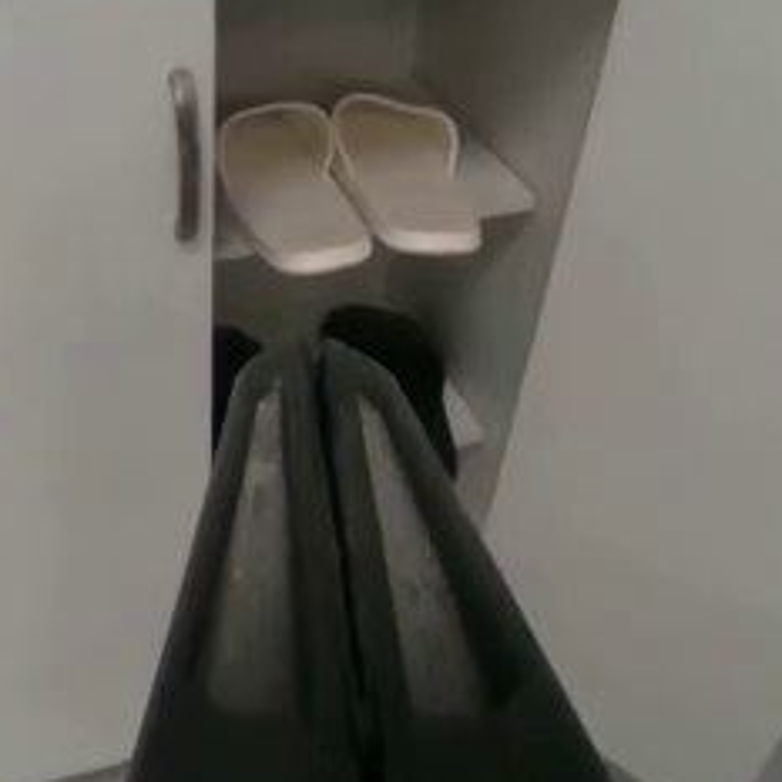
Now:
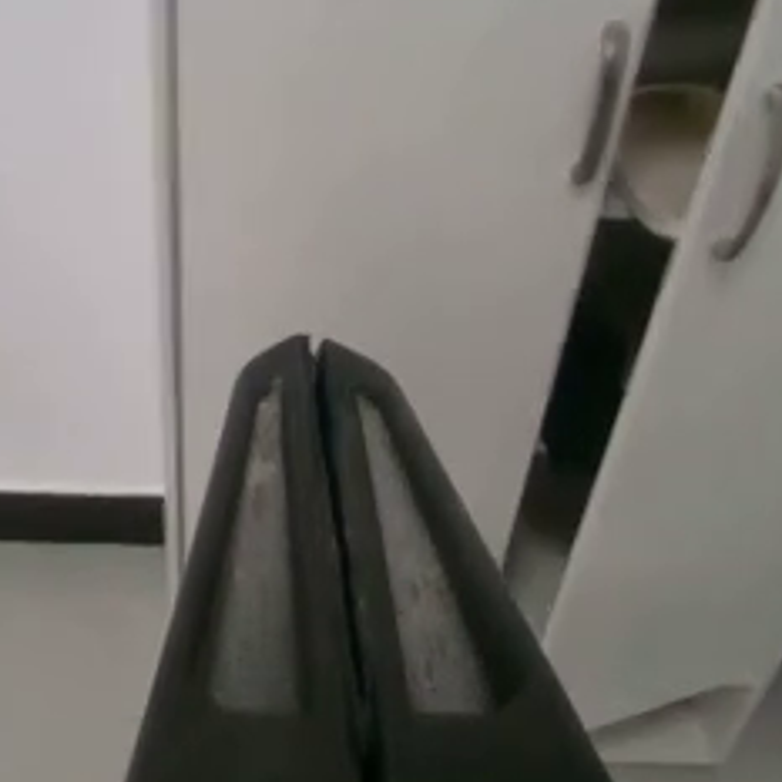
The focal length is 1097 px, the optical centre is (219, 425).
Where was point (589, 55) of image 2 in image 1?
[160, 104]
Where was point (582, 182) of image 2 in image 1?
[187, 237]
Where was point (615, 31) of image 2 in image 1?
[180, 76]
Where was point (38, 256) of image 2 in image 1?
out of view
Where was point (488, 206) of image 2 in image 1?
[93, 281]
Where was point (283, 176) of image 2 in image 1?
out of view
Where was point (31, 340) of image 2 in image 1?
out of view
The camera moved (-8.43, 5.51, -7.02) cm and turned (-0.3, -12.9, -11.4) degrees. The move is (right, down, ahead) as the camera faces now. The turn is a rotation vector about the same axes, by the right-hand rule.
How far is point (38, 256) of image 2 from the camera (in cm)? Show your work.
Same point in image 1: out of view, so can't triangulate
Depth by eye ≈ 107.2 cm
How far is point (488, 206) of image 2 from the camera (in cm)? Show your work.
Same point in image 1: (93, 281)
Lens distortion: small
Without the rotation = (93, 281) rotated by (0.3, 12.9, 11.4) degrees = (371, 277)
Disparity in x = 371 − 488 = -117 px
Pixels from centre = 371 − 219 = 152 px
Depth = (focal length × move right − pixels from centre × move ahead) ÷ disparity = (1097 × (-8.43) − 152 × (-7.02)) ÷ (-117) = (-9247.71 − (-1067.04)) ÷ (-117) = -8180.67 ÷ (-117) = 69.9 cm
